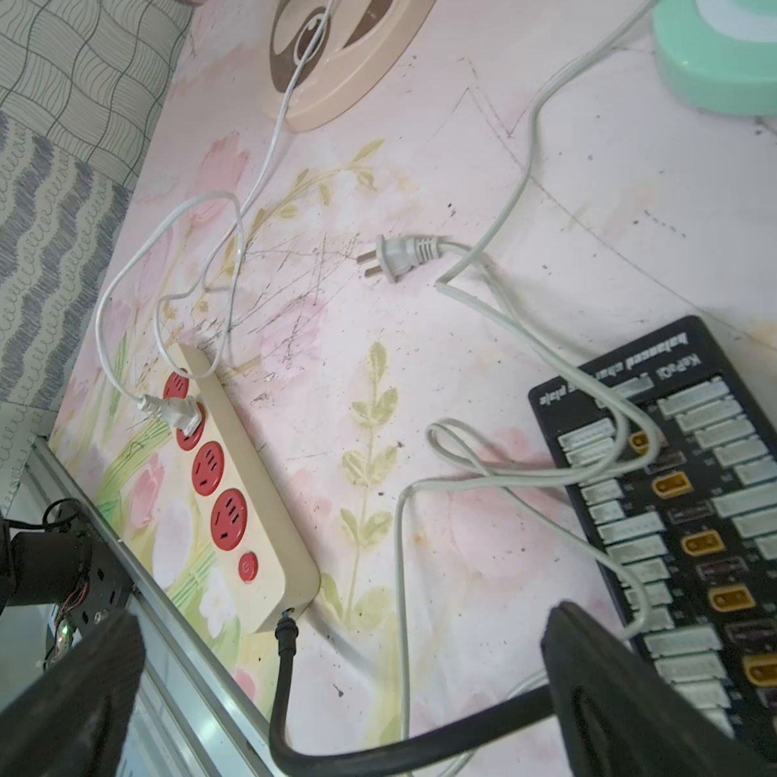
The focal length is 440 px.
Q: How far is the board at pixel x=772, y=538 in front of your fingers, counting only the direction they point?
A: 4.1cm from the fingertips.
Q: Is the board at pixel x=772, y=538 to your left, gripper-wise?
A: No
